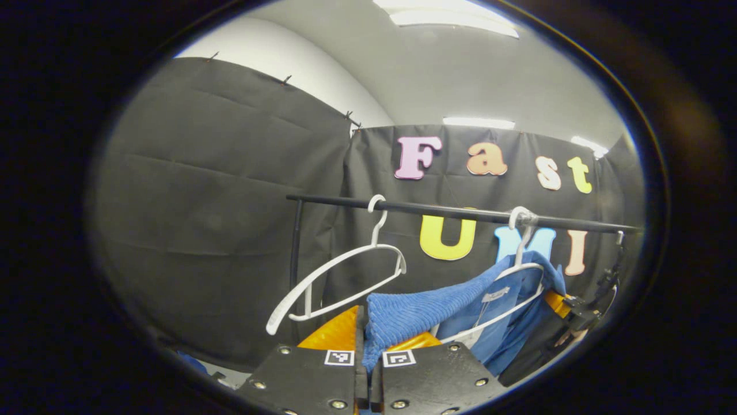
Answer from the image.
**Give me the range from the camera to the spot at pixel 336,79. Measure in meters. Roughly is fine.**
approximately 1.55 m

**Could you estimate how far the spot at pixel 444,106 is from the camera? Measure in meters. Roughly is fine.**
approximately 2.23 m

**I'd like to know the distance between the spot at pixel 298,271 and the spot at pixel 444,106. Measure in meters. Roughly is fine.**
approximately 2.98 m

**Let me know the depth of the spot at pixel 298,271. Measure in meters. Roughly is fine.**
approximately 0.89 m

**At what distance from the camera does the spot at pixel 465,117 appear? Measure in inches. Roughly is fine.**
approximately 90 in

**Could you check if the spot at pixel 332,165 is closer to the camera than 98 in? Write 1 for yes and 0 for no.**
1

